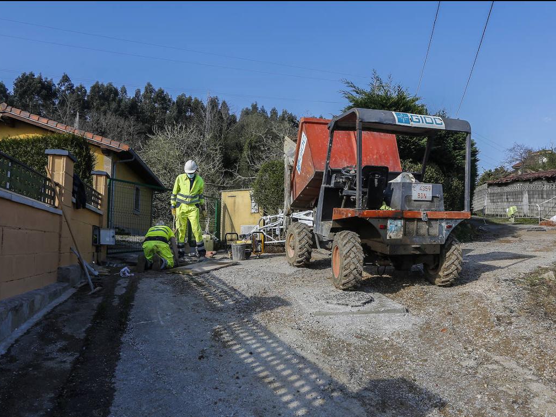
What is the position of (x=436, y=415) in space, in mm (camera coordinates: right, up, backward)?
(1112, -1451, -2921)

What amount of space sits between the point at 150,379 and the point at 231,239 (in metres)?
8.49

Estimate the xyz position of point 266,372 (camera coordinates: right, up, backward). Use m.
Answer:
(-0.10, -1.38, -3.44)

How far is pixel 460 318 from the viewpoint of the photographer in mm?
4737

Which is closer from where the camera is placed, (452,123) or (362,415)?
(362,415)

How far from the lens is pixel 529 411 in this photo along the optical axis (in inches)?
117

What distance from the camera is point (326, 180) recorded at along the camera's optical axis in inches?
278

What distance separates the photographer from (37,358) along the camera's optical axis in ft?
11.3

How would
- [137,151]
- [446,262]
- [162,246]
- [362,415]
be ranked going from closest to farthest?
[362,415] < [446,262] < [162,246] < [137,151]

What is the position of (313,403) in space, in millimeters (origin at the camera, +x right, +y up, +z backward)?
(252, -1407, -2962)

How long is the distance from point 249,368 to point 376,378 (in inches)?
41.7

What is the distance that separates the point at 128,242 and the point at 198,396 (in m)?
9.24

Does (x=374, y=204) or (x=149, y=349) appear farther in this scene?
(x=374, y=204)

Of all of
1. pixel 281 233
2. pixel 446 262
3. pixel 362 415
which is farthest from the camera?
pixel 281 233

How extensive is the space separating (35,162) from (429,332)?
10305mm

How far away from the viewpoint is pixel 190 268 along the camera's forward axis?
7.93 meters

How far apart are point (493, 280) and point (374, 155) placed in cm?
289

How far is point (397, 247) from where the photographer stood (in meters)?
5.73

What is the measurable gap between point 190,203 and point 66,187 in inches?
138

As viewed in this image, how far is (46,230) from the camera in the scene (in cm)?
536

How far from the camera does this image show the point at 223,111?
35244mm

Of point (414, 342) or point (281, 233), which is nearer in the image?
point (414, 342)

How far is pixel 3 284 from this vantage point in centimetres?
404
